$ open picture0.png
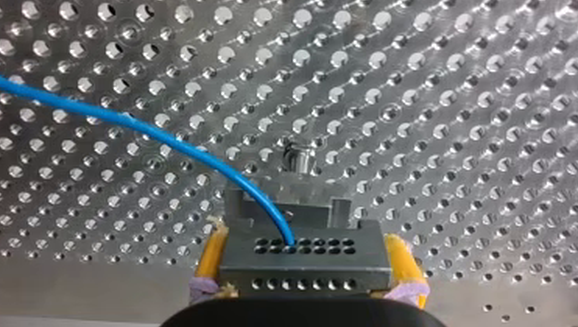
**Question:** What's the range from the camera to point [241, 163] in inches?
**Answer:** 11.3in

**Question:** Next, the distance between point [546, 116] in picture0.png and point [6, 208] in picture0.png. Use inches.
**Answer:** 13.4in

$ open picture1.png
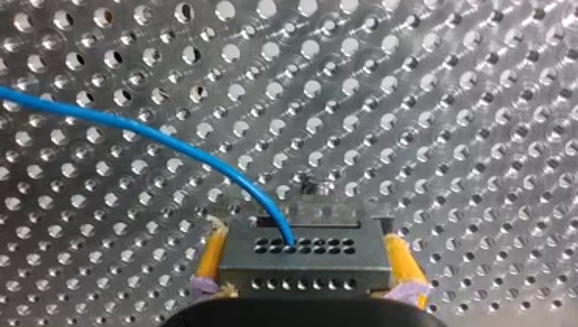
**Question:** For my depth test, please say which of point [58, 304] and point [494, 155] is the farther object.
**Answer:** point [58, 304]

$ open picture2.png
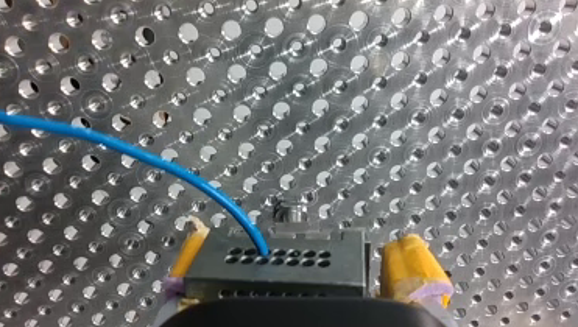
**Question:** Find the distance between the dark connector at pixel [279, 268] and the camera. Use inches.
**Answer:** 4.2in

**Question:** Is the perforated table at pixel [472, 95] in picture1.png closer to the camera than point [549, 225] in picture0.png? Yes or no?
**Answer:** yes

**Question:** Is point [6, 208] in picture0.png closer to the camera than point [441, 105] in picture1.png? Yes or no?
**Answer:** no

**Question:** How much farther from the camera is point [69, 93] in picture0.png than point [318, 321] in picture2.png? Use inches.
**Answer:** 7.6in

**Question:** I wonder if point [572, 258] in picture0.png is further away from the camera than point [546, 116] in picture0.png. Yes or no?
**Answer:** yes

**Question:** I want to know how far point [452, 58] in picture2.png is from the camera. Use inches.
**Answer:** 9.2in

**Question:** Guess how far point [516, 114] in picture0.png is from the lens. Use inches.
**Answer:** 10.2in

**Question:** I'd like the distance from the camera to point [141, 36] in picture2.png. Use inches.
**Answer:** 8.8in

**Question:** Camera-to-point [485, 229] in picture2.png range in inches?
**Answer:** 10.7in

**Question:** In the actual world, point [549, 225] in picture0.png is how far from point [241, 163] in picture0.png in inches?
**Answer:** 7.8in

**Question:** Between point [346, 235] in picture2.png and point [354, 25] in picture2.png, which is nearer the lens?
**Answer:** point [346, 235] in picture2.png

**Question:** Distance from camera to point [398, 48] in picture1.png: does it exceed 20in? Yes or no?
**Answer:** no

